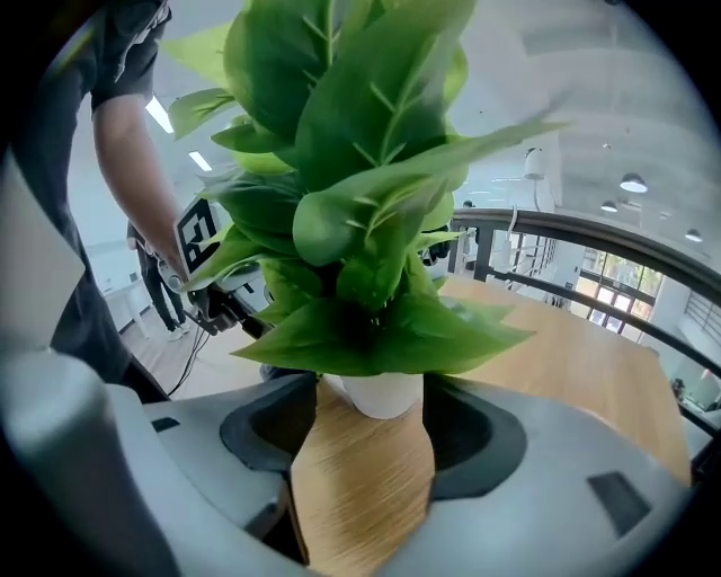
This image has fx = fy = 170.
In this image, is the surface at (368, 425) over 76 millimetres away from the camera? Answer in JSON. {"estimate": true}
In this image, is the surface at (245, 309) over 100 millimetres away from the camera? Answer in JSON. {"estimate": true}
In this image, is the surface at (257, 308) over 91 millimetres away from the camera? Answer in JSON. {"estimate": true}
